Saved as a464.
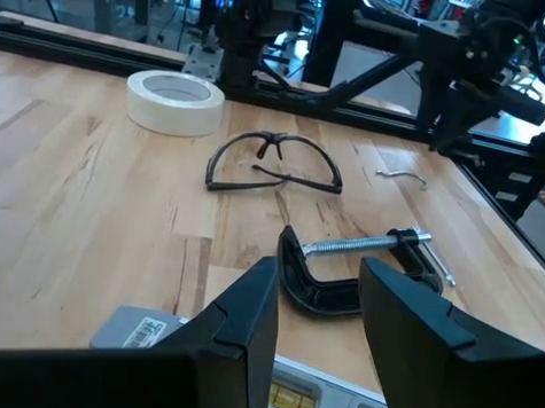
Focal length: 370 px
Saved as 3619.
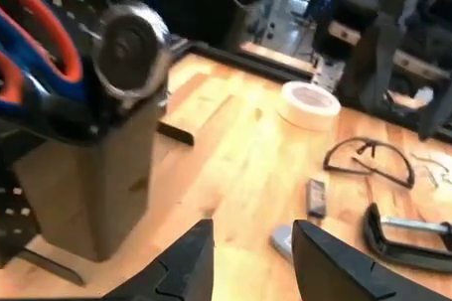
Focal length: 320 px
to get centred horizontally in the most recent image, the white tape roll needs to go left.
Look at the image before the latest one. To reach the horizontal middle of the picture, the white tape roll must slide right.
